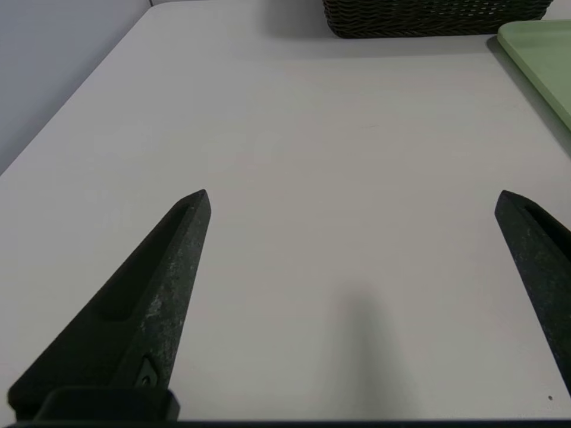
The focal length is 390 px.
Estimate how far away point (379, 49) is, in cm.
40.7
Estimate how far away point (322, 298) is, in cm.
20.2
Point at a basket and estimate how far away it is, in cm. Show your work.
Pixel: (360, 18)
Endpoints: (327, 19), (538, 19)
Apparent size = 538 - 327 = 211 px
Actual size ≈ 22.7 cm
Depth = focal length * actual size / apparent size = 390 * 22.7 / 211 = 42.0 cm
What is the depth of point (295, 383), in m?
0.173
